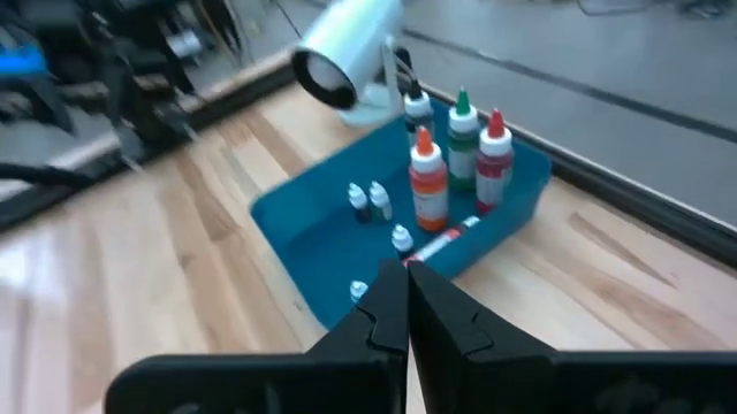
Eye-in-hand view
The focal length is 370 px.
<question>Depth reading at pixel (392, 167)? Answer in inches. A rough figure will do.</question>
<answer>19</answer>
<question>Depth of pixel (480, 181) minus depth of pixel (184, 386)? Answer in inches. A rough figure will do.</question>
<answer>13</answer>
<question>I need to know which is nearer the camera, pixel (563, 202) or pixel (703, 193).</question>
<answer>pixel (563, 202)</answer>
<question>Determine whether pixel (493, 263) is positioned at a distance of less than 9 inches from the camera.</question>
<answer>No.</answer>
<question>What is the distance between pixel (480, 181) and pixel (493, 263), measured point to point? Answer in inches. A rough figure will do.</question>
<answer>3</answer>
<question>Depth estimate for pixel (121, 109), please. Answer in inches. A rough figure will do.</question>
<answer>17</answer>
